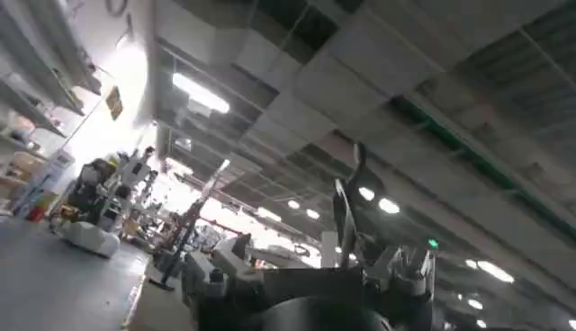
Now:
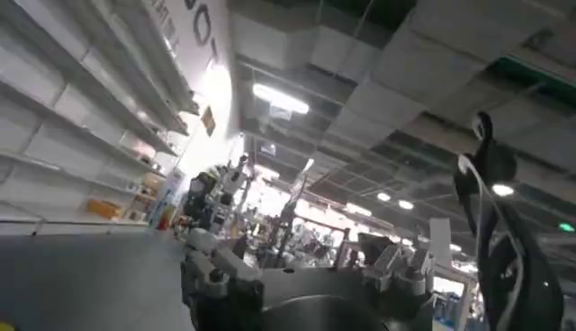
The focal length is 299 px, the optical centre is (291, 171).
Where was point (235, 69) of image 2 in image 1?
[154, 53]
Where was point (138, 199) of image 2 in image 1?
[1, 182]
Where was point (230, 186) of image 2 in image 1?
[129, 178]
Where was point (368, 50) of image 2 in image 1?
[292, 63]
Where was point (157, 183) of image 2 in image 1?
[32, 166]
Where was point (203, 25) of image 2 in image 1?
out of view
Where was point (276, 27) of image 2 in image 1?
[204, 19]
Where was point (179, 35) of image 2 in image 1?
[84, 0]
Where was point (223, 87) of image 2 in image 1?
[137, 69]
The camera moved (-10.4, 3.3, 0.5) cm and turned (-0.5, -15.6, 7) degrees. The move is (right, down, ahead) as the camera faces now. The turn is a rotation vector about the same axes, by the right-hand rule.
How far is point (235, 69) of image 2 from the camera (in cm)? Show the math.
In image 1: (154, 53)
Lens distortion: small
With the camera's turn undone = (154, 53) rotated by (0.5, 15.6, -7) degrees = (231, 72)
Shift in x = 231 - 235 = -4 px, too small to triangulate
Depth by eye: about 638.3 cm
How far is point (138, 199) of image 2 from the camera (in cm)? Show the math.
In image 1: (1, 182)
Lens distortion: small
With the camera's turn undone = (1, 182) rotated by (0.5, 15.6, -7) degrees = (131, 202)
Shift in x = 131 - 138 = -7 px, too small to triangulate
Depth by eye: about 361.8 cm
